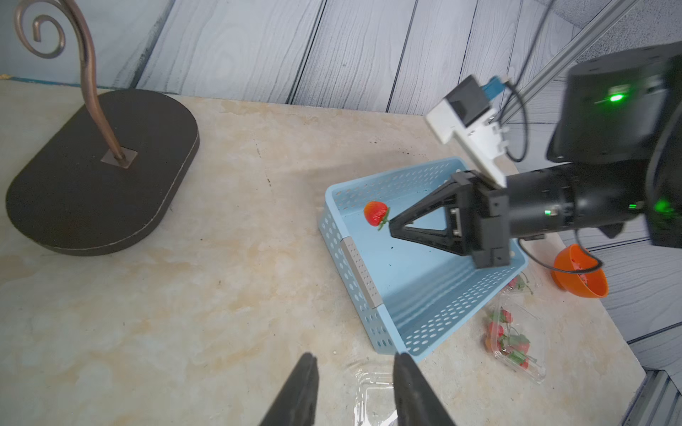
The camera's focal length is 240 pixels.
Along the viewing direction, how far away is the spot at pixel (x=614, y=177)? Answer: 17.6 cm
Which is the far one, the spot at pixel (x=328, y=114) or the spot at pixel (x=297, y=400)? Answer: The spot at pixel (x=328, y=114)
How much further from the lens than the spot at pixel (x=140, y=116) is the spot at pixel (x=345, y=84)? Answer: 16.6 cm
